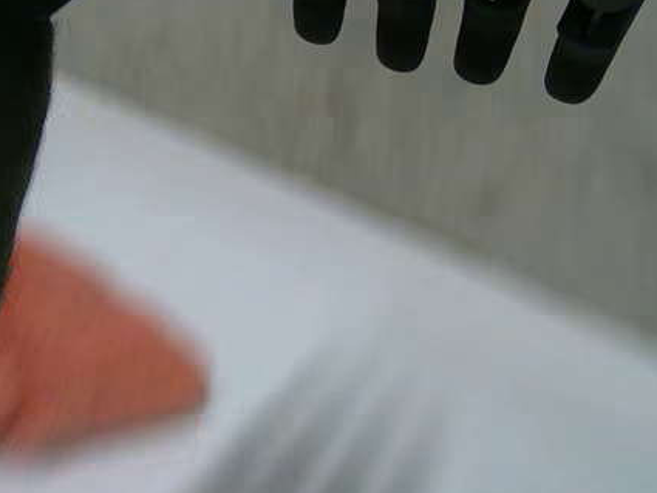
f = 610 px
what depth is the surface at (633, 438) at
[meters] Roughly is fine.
roughly 0.43m

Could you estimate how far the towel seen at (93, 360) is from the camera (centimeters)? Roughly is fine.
roughly 31cm

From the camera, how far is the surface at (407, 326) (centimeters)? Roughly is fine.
roughly 47cm

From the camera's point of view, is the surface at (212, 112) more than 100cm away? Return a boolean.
false

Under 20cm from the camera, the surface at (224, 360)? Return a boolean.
false

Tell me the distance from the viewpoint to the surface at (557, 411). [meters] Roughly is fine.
roughly 0.43m

